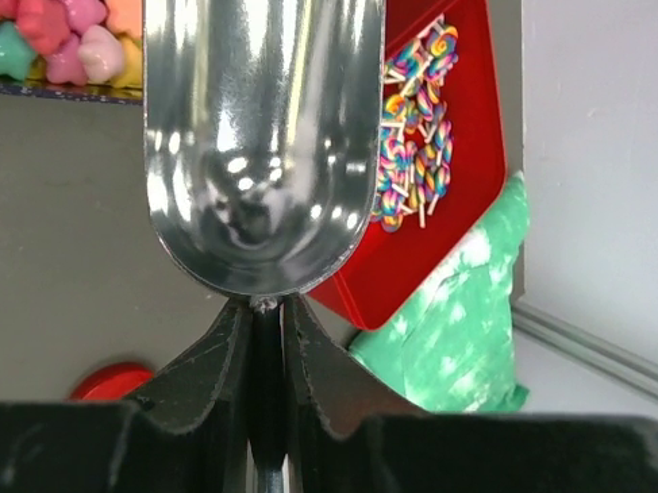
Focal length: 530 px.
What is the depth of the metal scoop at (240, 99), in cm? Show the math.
True size ≈ 5.7 cm
Edges: (145, 99), (380, 99)
Size in the image = 380 - 145 = 235 px
Distance = focal length × true size / size in the image = 530 × 5.7 / 235 = 12.9 cm
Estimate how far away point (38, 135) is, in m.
0.253
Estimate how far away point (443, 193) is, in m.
0.457
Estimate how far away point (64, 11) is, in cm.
22.2
